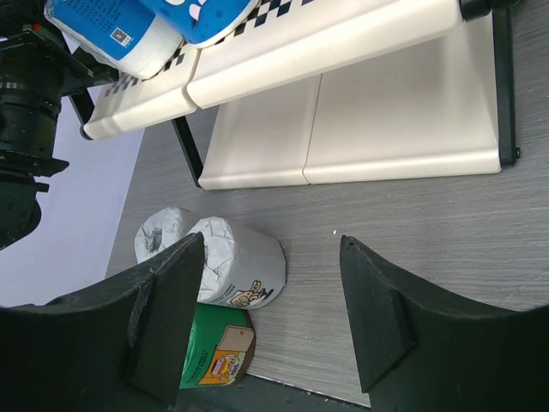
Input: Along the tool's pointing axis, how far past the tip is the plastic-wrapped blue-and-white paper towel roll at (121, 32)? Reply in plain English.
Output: Along where the gripper points, the separation between its tips and the plastic-wrapped blue-and-white paper towel roll at (121, 32) is 0.259 meters.
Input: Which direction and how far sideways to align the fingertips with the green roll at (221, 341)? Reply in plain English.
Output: Taken left-right from the claw, the green roll at (221, 341) is located 0.062 meters to the left.
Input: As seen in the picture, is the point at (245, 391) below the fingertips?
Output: Yes.
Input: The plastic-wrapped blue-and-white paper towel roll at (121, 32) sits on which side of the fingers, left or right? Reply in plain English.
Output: With respect to the fingers, the plastic-wrapped blue-and-white paper towel roll at (121, 32) is located on the left.
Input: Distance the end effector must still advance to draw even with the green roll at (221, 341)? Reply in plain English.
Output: In the gripper's forward direction, the gap from the tips to the green roll at (221, 341) measures 0.051 meters.
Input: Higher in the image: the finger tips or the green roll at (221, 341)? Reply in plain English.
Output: The finger tips are higher in the image.
